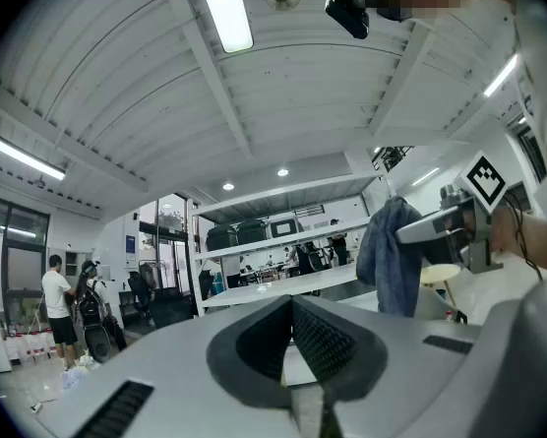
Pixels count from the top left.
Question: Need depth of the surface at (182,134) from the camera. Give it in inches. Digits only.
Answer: 62.8

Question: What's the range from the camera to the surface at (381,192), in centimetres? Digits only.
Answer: 159.9

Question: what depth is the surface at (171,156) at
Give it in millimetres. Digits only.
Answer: 1875

